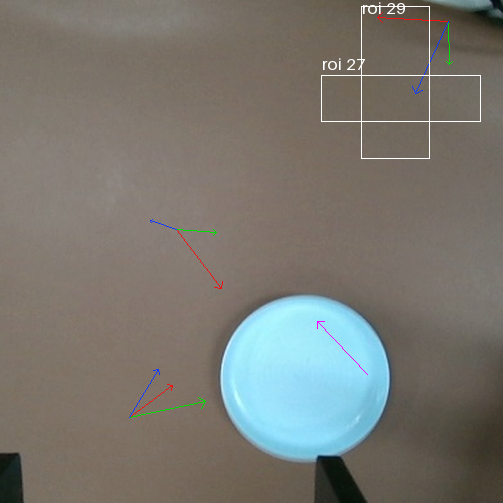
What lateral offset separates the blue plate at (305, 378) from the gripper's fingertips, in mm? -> right by 131
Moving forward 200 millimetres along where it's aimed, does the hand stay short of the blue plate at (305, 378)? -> yes
